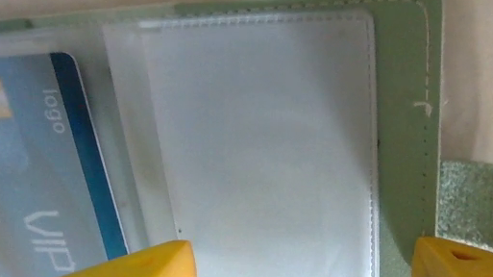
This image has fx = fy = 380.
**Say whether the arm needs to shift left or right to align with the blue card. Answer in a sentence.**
The blue card lies to the gripper's left.

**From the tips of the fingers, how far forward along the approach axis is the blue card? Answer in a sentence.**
The remaining forward travel before the fingers are even with the blue card is 0.014 m.

